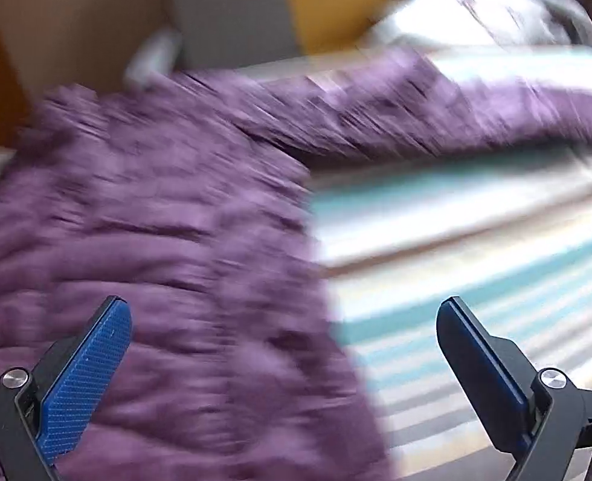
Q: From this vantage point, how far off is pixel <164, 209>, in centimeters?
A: The depth is 29.0 cm.
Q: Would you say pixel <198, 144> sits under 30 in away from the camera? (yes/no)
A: Yes
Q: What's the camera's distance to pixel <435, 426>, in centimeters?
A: 17.9 cm from the camera.
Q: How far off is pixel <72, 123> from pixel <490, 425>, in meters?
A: ~0.493 m
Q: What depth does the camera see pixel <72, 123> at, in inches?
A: 15.4 in, roughly.
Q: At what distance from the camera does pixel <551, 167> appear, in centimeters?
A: About 28.9 cm from the camera.
